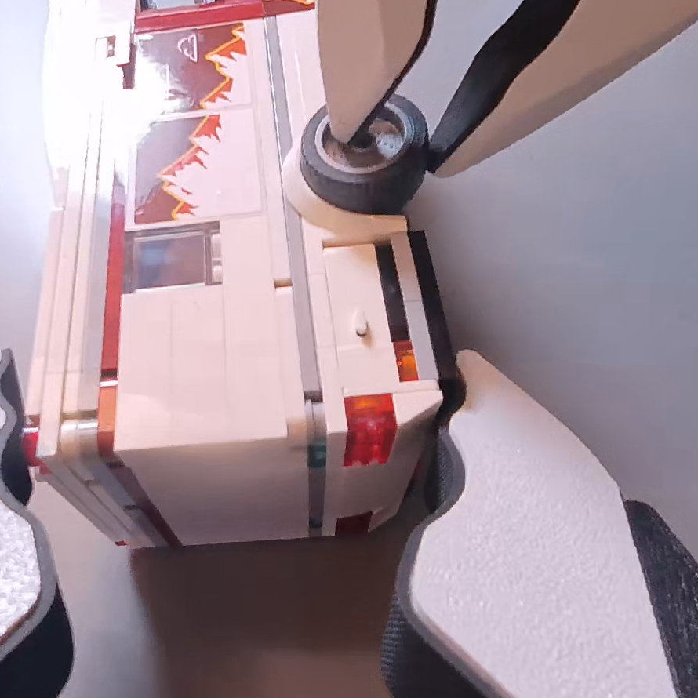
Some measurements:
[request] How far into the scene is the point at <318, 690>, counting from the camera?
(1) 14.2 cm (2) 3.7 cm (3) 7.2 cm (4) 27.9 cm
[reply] (1) 14.2 cm
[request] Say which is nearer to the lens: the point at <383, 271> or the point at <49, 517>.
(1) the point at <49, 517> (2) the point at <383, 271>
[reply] (2) the point at <383, 271>
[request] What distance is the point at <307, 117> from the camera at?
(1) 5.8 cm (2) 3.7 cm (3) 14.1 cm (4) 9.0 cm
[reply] (3) 14.1 cm
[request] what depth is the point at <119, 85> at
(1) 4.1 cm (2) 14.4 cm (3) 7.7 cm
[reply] (2) 14.4 cm
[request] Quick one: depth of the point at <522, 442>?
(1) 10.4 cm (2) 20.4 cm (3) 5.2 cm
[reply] (1) 10.4 cm
